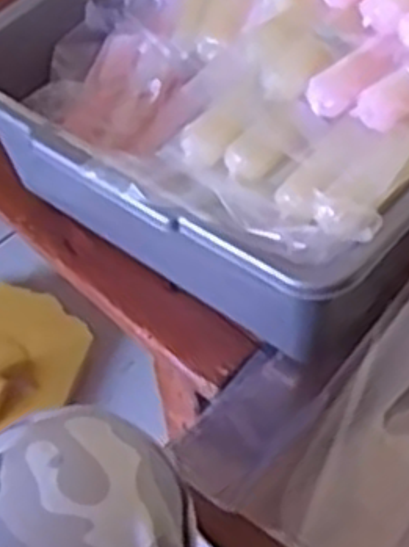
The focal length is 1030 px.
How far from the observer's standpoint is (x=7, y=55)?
2.238 ft

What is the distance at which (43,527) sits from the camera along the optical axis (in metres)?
0.47

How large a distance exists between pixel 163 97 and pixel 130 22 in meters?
0.08

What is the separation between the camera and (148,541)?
1.541 feet

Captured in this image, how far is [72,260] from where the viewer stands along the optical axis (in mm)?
713

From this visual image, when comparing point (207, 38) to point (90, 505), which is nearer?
point (90, 505)

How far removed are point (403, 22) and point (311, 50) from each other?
58mm

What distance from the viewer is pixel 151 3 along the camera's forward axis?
720mm

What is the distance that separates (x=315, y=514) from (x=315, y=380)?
8.3 centimetres

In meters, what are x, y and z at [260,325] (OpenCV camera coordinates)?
(0.035, 0.032, 0.645)

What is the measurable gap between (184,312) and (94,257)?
84mm

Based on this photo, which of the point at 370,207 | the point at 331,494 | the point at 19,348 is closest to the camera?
the point at 370,207

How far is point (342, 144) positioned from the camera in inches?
21.75

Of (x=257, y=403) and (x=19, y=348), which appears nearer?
(x=257, y=403)

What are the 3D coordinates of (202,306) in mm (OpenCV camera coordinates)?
(-1, 21, 667)

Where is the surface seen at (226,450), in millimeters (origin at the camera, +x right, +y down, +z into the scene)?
(13, 104, 611)

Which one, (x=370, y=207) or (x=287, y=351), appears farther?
(x=287, y=351)

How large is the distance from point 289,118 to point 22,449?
226mm

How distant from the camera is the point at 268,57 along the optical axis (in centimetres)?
57.4

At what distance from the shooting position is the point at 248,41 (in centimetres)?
58.6

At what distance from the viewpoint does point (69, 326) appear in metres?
1.00

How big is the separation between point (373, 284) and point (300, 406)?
9.4 centimetres

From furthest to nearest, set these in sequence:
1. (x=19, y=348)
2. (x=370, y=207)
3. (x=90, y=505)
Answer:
1. (x=19, y=348)
2. (x=370, y=207)
3. (x=90, y=505)
